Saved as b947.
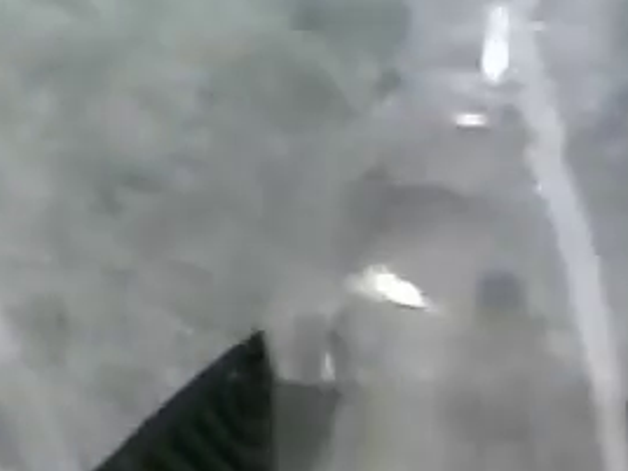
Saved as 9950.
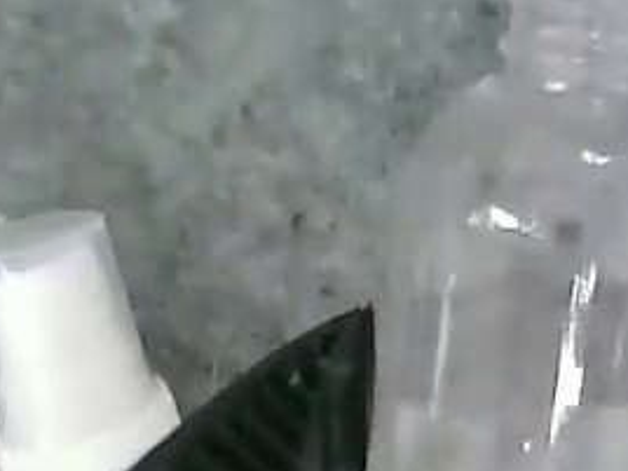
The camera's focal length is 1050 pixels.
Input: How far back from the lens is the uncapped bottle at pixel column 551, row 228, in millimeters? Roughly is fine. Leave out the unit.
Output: 134
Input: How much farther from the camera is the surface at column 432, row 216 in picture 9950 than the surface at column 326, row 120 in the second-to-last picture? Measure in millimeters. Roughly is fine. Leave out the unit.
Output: 27
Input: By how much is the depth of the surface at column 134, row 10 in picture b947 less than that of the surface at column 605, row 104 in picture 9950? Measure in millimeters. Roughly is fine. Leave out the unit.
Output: 28
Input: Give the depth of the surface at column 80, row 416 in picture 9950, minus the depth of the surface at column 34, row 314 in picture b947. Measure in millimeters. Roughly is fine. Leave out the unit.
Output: 23
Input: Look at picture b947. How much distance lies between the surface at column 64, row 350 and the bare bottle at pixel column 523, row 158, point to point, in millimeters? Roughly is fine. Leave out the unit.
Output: 57
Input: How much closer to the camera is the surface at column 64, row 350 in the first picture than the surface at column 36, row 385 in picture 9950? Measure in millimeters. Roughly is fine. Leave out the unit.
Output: 21
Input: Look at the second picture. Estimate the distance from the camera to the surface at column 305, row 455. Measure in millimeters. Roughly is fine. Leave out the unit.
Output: 110
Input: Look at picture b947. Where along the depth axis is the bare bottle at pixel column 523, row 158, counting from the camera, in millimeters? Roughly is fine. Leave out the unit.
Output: 108
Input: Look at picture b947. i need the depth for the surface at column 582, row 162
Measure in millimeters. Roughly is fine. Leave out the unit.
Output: 107
